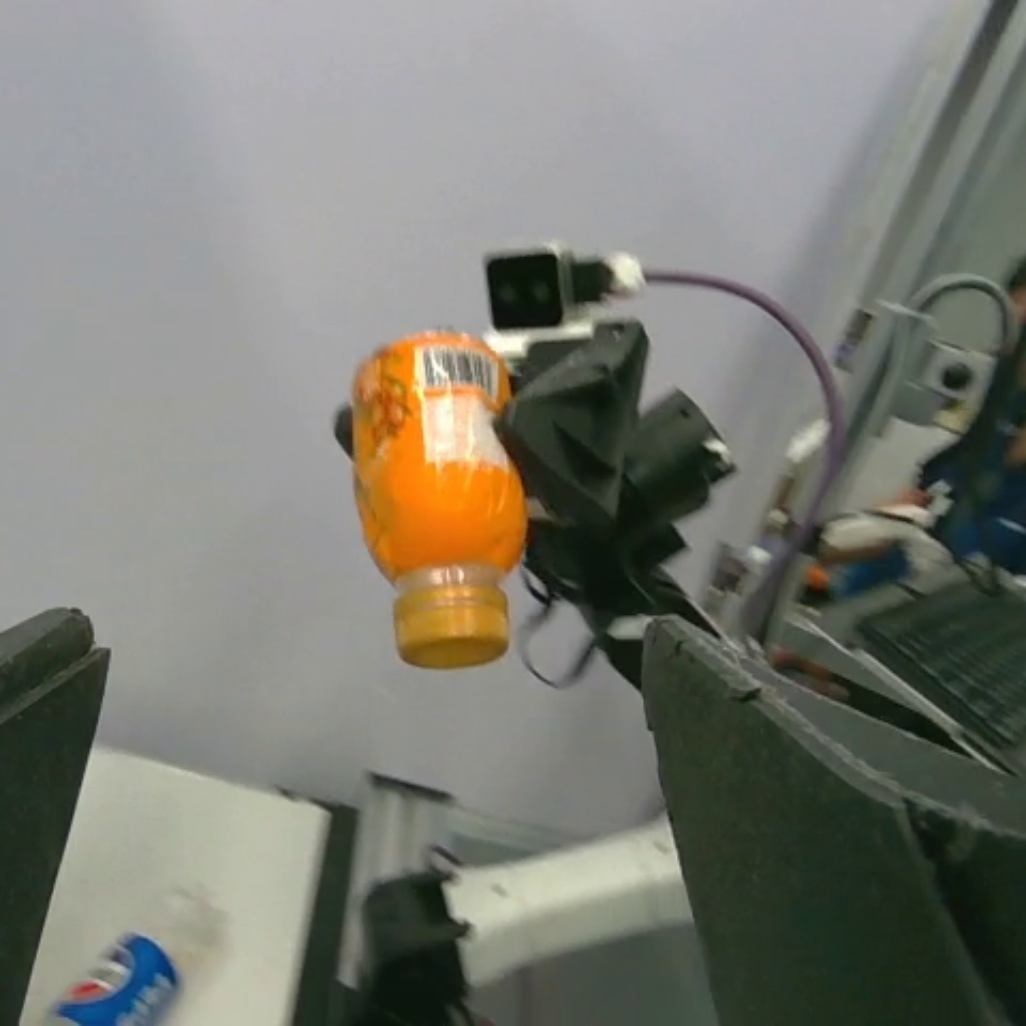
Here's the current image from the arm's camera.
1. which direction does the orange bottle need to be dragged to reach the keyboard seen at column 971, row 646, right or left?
Right
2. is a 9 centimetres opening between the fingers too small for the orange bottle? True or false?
False
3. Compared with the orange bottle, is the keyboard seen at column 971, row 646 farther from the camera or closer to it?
Farther
